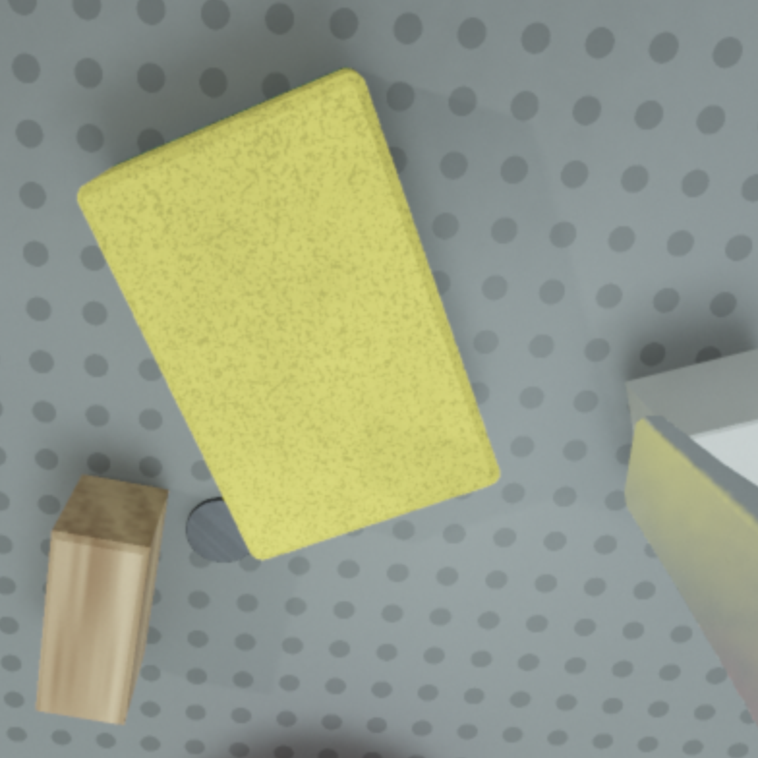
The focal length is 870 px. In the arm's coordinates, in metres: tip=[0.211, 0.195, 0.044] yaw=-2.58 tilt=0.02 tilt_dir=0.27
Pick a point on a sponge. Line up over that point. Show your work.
Sponge: pixel (294, 316)
Where the gripper would land: (307, 353)
Offset right in the picture ≈ -0.002 m
Offset up in the picture ≈ 0.007 m
Picture right, in the arm's axes = (cos(yaw), sin(yaw)) = (cos(-2.58), sin(-2.58)) = (-0.846, -0.533)
Picture up, in the arm's axes = (-sin(yaw), cos(yaw)) = (0.533, -0.846)
Move = offset right × picture right + offset up × picture up = -0.002 × (-0.846, -0.533) + 0.007 × (0.533, -0.846) = (0.005, -0.005) m
New position = tip + move = (0.211, 0.195) + (0.005, -0.005) = (0.216, 0.190) m
Length of the move = √(0.005² + (-0.005)²) = 0.007 m
Lined up before the move (within 0.02 m)? 0.007 < 0.02, so yes
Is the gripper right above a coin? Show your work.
Coin: pixel (215, 532)
Where the gripper would land: (307, 353)
Offset right in the picture ≈ -0.023 m
Offset up in the picture ≈ -0.060 m
Picture right, in the arm's axes = (cos(yaw), sin(yaw)) = (cos(-2.58), sin(-2.58)) = (-0.846, -0.533)
Picture up, in the arm's axes = (-sin(yaw), cos(yaw)) = (0.533, -0.846)
Move = offset right × picture right + offset up × picture up = -0.023 × (-0.846, -0.533) + (-0.060) × (0.533, -0.846) = (-0.013, 0.063) m
New position = tip + move = (0.211, 0.195) + (-0.013, 0.063) = (0.198, 0.258) m
Length of the move = √((-0.013)² + 0.063²) = 0.064 m
Lined up (within 0.02 m)? 0.064 ≥ 0.02, so no
